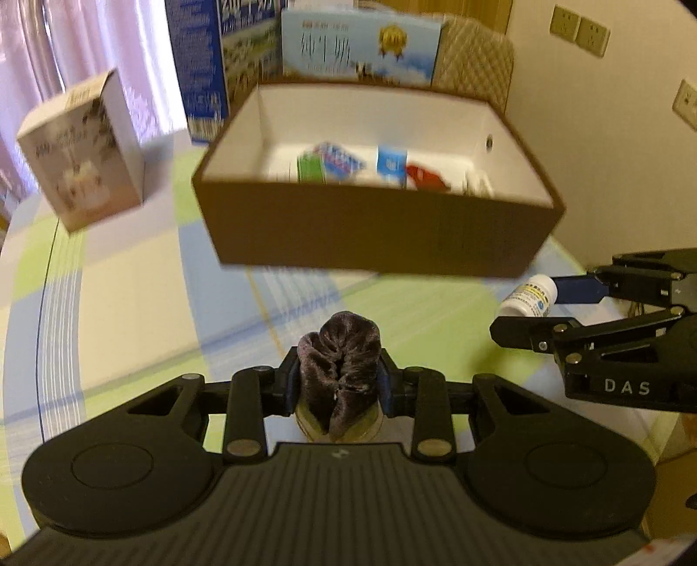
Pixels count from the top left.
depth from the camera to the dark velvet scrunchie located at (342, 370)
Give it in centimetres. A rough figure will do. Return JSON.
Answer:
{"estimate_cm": 13}
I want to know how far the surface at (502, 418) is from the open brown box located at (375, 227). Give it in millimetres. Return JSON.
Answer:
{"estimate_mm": 227}
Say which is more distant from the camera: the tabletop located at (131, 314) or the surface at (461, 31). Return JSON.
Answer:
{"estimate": "surface at (461, 31)"}
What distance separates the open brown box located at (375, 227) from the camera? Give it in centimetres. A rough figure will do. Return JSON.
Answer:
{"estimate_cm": 28}
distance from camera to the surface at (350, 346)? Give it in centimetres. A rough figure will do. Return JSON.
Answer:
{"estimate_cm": 14}
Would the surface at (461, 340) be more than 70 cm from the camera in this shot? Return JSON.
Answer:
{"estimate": false}
